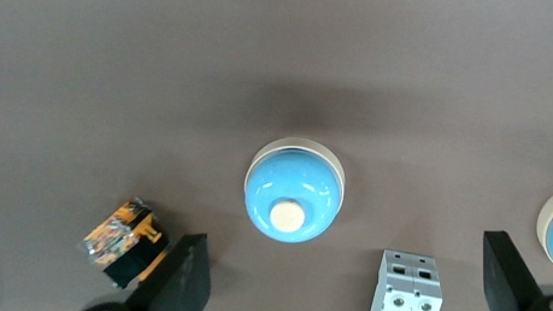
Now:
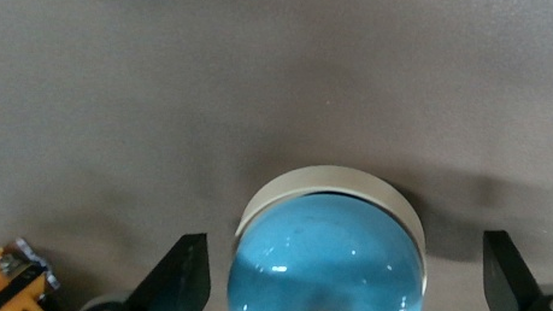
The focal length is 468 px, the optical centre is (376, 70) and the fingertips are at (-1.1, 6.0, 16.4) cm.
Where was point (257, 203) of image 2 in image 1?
[255, 160]
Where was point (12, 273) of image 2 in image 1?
[136, 212]
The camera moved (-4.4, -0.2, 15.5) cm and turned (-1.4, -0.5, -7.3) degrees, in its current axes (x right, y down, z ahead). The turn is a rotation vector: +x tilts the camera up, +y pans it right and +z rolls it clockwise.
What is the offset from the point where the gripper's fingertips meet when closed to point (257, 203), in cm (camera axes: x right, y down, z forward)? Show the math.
Match in image 1: (255, 160)
Lens distortion: small
Corrected for the turn = (255, 160) rotated by (1.4, 0.5, 7.3) degrees = (250, 132)
Parallax in y = 132 - 203 = -71 px
Pixels from centre = 132 - 70 = 62 px
Depth = (focal length × move down - pixels from centre × move ahead) / parallax = (468 × (-0.2) - 62 × 15.5) / (-71) = (-93.6 - 961) / (-71) = -1054.6 / (-71) = 14.9 cm
Right of the camera = (x - centre x) × depth / focal length = (257 - 376) × 14.9 / 468 = -3.8 cm
Down from the camera = (y - centre y) × depth / focal length = (203 - 70) × 14.9 / 468 = 4.2 cm
From the fingertips = (right, down, depth) - fingertips = (-3.8, 4.2, 14.9) - (-1.1, 6.0, 16.4) = (-2.7, -1.8, -1.5) cm
Between the fingers? no
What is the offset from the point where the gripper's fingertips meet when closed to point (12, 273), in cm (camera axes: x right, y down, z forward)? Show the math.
Match in image 1: (136, 212)
Lens distortion: small
Corrected for the turn = (136, 212) rotated by (1.4, 0.5, 7.3) degrees = (127, 168)
Parallax in x = 127 - 12 = 115 px
Pixels from centre = 127 - 376 = -249 px
Depth = (focal length × move right - pixels from centre × move ahead) / parallax = (468 × (-4.4) - (-249) × 15.5) / 115 = (-2059.2 - (-3859.5)) / 115 = 1800.3 / 115 = 15.7 cm
Right of the camera = (x - centre x) × depth / focal length = (12 - 376) × 15.7 / 468 = -12.2 cm
Down from the camera = (y - centre y) × depth / focal length = (273 - 70) × 15.7 / 468 = 6.8 cm
From the fingertips = (right, down, depth) - fingertips = (-12.2, 6.8, 15.7) - (-1.1, 6.0, 16.4) = (-11.1, 0.8, -0.7) cm
Between the fingers? no
